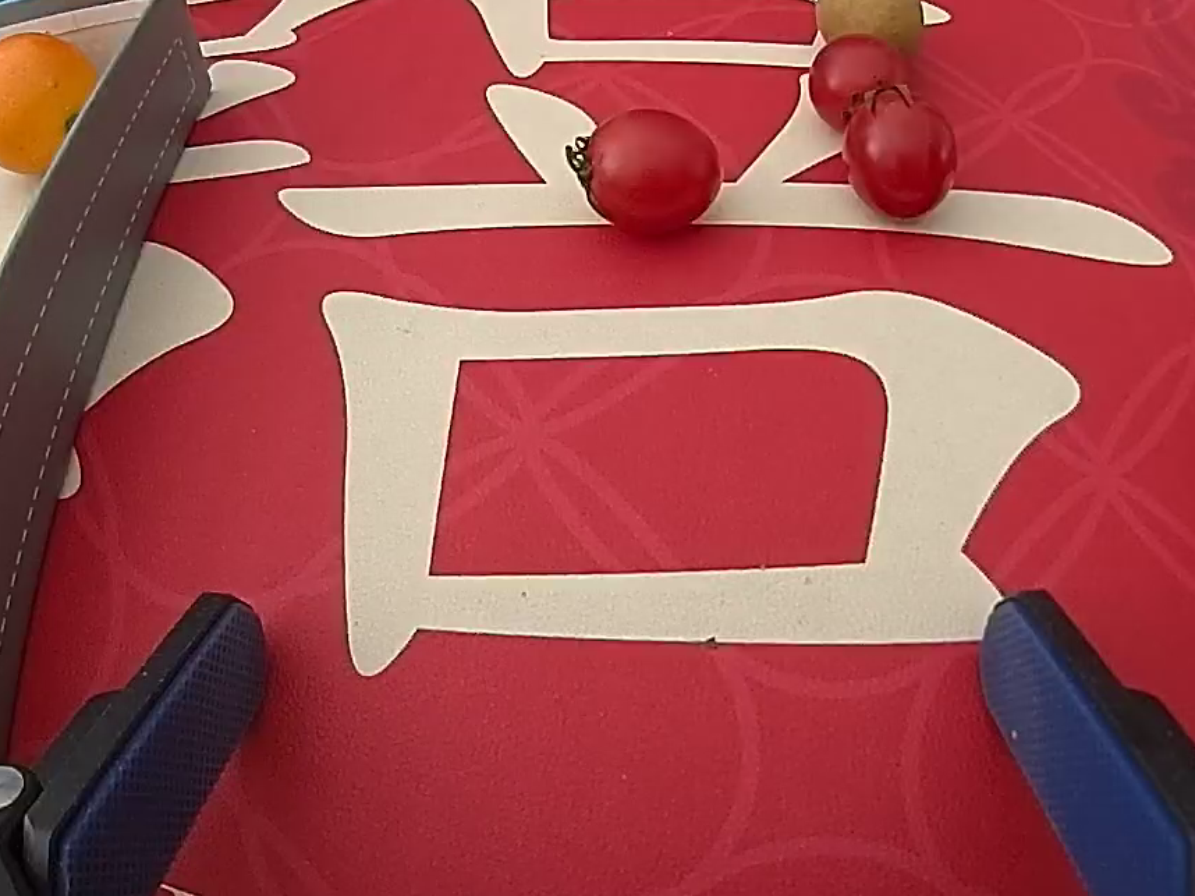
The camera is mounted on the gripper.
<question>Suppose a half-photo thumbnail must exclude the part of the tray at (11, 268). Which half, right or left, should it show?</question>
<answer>right</answer>
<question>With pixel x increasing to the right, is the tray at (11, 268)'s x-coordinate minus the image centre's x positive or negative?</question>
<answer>negative</answer>
